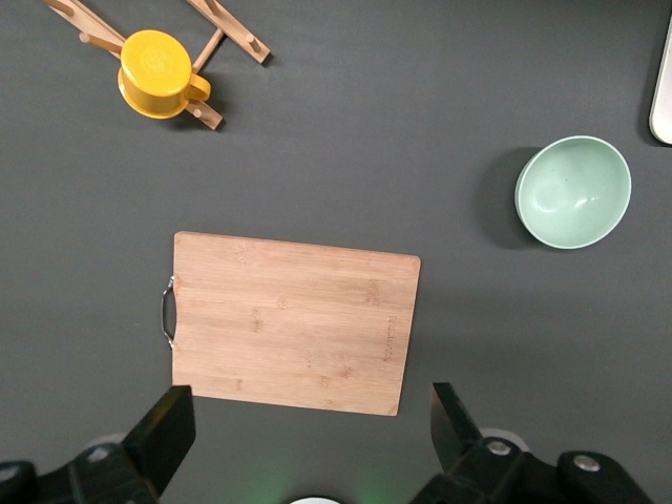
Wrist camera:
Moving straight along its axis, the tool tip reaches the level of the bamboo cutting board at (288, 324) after 39.6 cm.
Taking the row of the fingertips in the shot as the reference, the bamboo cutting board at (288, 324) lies above it.
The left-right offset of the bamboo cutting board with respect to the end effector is 6.1 cm to the left.
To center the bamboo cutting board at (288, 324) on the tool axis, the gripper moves 6.1 cm to the left and 6.7 cm down.
